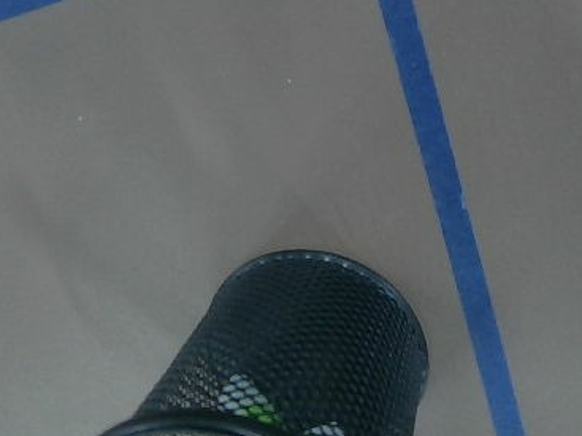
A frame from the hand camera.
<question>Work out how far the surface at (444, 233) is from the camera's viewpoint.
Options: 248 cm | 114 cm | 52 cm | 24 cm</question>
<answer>24 cm</answer>
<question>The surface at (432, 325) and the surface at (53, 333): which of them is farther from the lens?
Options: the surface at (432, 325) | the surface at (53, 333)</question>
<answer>the surface at (53, 333)</answer>
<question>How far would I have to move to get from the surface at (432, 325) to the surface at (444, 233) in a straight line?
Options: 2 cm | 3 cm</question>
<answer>3 cm</answer>
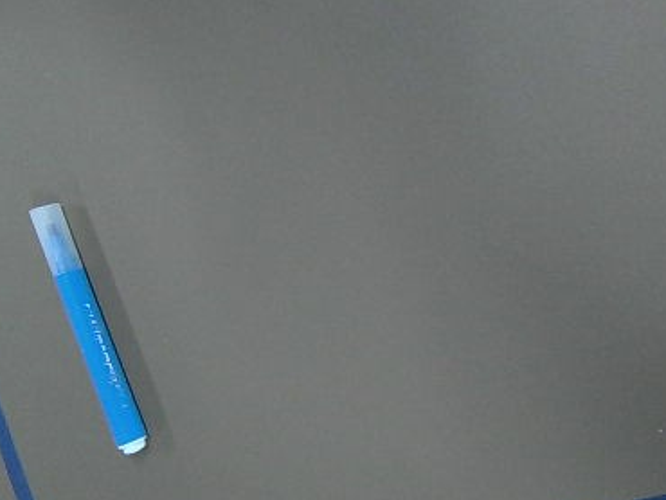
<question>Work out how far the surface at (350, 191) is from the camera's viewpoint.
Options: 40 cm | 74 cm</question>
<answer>40 cm</answer>
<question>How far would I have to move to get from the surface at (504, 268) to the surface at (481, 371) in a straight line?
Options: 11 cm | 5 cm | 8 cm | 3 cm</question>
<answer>5 cm</answer>
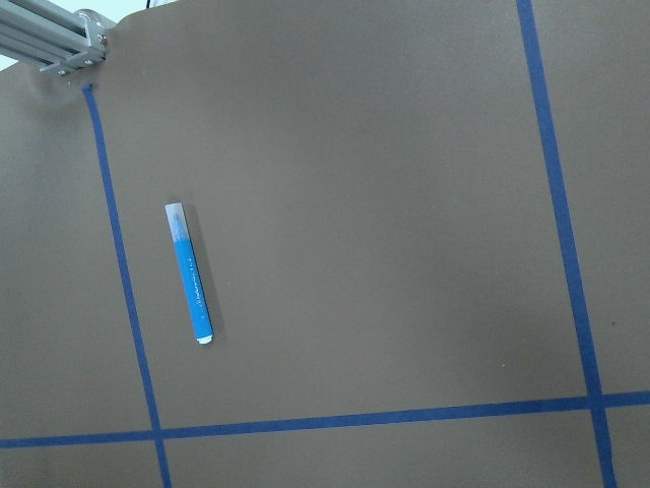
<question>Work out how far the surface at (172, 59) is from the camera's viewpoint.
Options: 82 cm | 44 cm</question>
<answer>44 cm</answer>
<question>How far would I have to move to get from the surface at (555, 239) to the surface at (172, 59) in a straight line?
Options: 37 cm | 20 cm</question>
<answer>37 cm</answer>
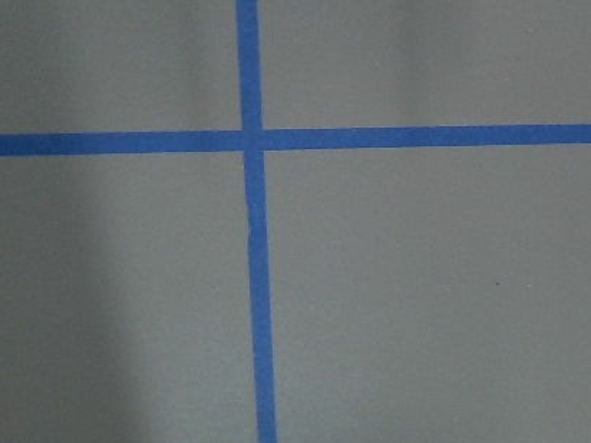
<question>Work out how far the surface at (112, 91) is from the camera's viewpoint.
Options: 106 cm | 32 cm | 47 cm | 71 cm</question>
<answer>32 cm</answer>
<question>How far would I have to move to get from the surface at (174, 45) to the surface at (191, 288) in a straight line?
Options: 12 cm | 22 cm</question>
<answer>12 cm</answer>
